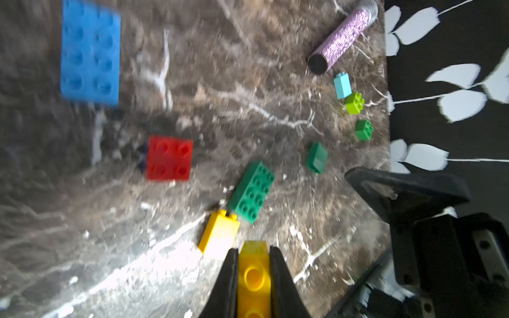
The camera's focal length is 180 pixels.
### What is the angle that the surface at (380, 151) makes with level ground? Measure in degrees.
0 deg

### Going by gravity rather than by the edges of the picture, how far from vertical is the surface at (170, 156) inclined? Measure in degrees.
87 deg

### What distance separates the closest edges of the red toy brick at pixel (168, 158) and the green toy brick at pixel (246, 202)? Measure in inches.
2.7 in

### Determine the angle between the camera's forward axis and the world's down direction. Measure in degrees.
38 deg

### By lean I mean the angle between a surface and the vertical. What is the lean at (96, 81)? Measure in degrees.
86 deg

